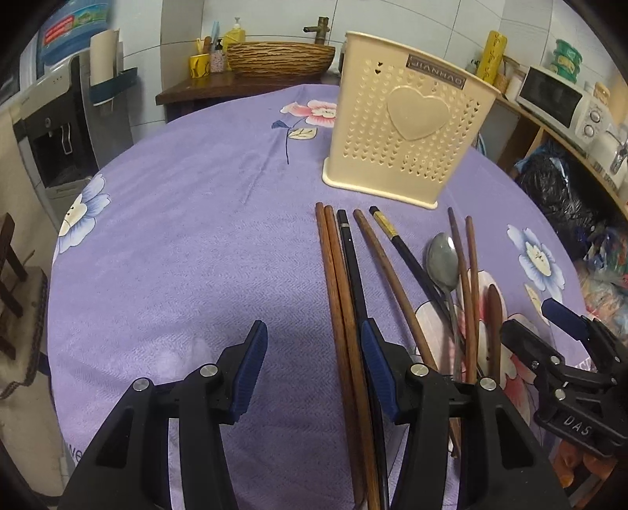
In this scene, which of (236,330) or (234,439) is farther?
(236,330)

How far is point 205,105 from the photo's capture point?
2.008 ft

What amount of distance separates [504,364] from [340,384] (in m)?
0.143

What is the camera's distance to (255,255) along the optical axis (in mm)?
171

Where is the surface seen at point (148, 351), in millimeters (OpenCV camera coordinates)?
(-102, 54, 115)

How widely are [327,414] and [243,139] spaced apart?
310 millimetres

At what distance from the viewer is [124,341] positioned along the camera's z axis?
0.373 feet

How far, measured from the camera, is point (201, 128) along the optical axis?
288mm

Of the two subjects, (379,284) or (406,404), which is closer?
(406,404)

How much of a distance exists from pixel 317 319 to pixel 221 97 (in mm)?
751

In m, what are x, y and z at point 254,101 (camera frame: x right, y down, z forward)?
(-0.117, -0.315, 0.385)

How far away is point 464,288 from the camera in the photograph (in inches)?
6.84

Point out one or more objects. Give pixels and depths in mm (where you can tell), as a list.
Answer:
- water dispenser (59, 130)
- metal spoon (441, 258): 180 mm
- purple flowered cloth (176, 235): 171 mm
- cream perforated utensil holder (404, 130): 177 mm

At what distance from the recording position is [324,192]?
0.228m

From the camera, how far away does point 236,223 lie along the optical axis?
18.7 cm

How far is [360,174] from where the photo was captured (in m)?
0.225

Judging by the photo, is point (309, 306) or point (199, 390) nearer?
point (199, 390)

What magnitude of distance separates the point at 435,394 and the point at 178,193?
246mm
